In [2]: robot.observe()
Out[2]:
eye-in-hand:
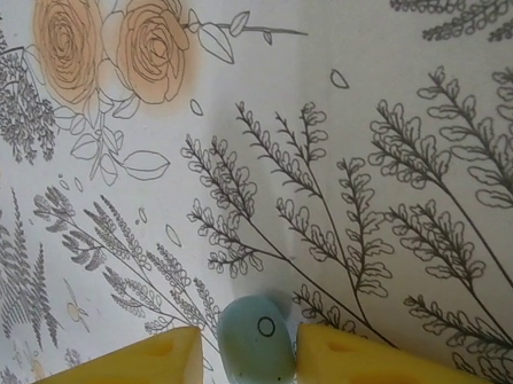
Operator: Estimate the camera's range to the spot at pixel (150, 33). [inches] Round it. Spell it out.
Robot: four inches
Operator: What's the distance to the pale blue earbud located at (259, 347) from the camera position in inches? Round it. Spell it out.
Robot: four inches
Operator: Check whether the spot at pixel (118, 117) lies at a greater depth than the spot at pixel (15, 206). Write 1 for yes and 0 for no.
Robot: 0
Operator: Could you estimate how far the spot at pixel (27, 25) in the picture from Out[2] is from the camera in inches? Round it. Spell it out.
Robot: six inches
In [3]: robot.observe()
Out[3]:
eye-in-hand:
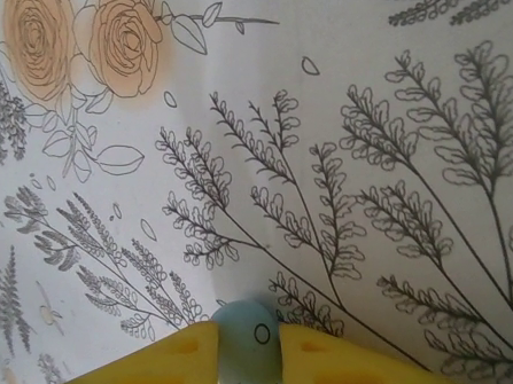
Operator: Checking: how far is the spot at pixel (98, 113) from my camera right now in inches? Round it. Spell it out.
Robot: five inches
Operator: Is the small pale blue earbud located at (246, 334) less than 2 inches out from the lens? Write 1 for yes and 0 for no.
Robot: 0
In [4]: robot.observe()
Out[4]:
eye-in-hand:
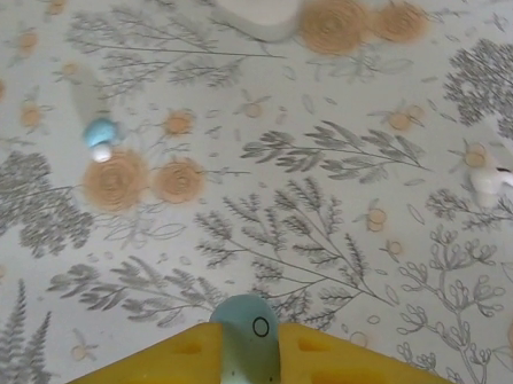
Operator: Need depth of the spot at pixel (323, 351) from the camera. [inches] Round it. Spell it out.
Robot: three inches
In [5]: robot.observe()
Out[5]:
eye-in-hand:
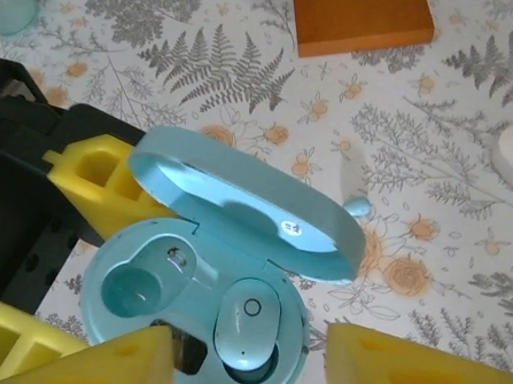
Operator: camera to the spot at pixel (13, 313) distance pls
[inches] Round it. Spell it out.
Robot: four inches
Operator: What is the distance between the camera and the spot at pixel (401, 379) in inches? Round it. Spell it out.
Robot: three inches
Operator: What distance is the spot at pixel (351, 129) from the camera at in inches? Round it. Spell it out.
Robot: fifteen inches
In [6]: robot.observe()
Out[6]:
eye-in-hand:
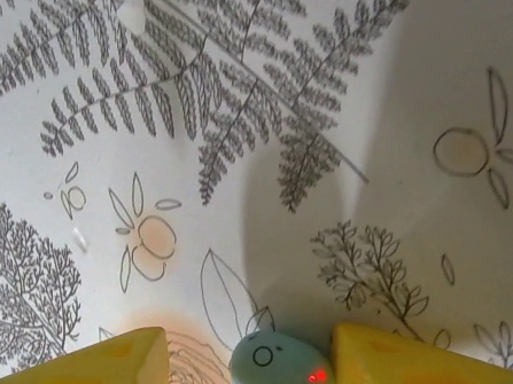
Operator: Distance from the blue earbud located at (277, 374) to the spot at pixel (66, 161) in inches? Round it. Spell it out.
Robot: three inches
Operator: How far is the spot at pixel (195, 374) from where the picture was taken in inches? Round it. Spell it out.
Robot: four inches
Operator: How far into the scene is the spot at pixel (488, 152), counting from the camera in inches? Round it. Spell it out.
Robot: three inches
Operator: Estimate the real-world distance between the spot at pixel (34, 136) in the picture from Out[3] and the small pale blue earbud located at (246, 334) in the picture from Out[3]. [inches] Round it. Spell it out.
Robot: four inches
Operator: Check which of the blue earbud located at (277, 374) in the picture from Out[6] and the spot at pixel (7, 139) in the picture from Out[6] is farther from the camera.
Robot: the spot at pixel (7, 139) in the picture from Out[6]
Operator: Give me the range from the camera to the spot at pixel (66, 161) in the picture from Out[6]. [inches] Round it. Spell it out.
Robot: four inches
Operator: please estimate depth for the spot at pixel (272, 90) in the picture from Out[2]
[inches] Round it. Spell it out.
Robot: four inches
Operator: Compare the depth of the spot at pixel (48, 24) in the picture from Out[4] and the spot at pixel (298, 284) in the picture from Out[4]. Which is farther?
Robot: the spot at pixel (48, 24) in the picture from Out[4]
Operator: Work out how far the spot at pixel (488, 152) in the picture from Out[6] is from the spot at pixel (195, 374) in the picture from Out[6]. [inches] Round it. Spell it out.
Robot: three inches
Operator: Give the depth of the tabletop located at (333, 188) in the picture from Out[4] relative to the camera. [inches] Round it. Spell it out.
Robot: eleven inches
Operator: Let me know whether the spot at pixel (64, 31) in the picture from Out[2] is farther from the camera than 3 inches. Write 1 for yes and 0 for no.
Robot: 1
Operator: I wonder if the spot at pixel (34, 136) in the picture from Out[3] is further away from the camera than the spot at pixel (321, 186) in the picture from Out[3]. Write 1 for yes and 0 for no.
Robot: 1
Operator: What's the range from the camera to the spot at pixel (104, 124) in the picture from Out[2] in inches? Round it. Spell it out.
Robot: five inches
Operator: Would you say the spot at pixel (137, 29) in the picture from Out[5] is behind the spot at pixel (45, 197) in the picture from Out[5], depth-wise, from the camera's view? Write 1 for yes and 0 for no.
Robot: 1
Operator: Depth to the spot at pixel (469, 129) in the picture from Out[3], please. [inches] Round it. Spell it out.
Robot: three inches
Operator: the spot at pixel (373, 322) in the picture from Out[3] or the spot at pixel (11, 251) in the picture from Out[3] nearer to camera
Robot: the spot at pixel (373, 322) in the picture from Out[3]
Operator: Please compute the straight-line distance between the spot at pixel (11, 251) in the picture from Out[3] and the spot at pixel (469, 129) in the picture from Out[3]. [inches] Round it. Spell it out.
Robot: seven inches
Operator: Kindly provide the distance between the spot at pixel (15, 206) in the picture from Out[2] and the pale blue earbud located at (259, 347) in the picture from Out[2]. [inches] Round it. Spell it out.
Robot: six inches
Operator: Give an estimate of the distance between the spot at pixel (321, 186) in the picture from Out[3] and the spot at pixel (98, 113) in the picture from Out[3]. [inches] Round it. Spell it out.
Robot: three inches
